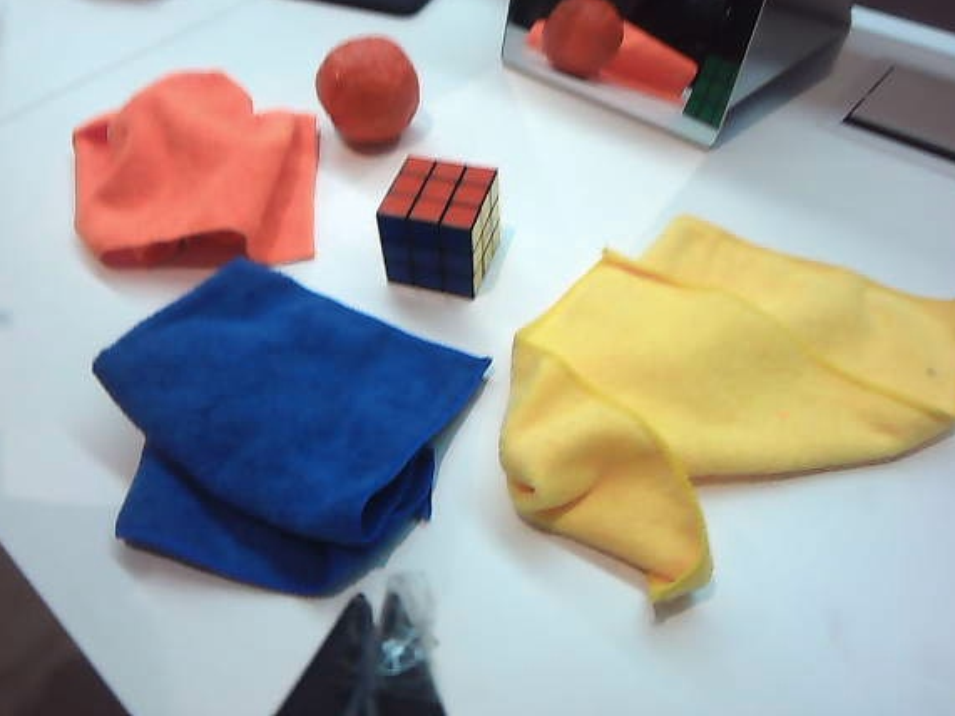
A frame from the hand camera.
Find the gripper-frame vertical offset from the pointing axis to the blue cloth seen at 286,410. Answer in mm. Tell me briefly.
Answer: You'd move 157 mm down.
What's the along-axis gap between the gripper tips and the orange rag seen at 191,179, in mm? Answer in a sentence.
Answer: For the fingertips to be even with the orange rag seen at 191,179, the arm must advance 395 mm.
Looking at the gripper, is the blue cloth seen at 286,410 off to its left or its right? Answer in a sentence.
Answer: To center on the blue cloth, the arm must translate left.
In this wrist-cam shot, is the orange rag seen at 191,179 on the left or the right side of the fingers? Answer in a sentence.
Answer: The orange rag seen at 191,179 lies to the gripper's left.
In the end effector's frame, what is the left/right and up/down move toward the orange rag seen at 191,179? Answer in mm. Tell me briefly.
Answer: Move the gripper 166 mm left and 101 mm down.
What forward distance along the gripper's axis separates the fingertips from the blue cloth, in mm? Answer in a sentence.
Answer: Counting only the direction the gripper points, the blue cloth is ahead of the jaw tips by 232 mm.
